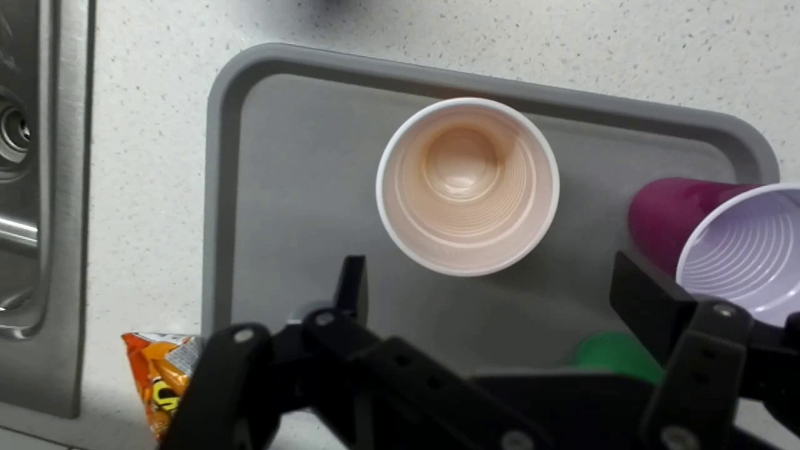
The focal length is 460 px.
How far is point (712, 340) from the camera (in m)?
0.091
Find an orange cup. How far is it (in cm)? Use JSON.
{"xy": [469, 199], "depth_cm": 34.7}
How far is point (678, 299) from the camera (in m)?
0.122
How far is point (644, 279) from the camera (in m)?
0.139
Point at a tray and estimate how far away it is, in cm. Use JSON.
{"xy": [299, 174], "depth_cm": 36.3}
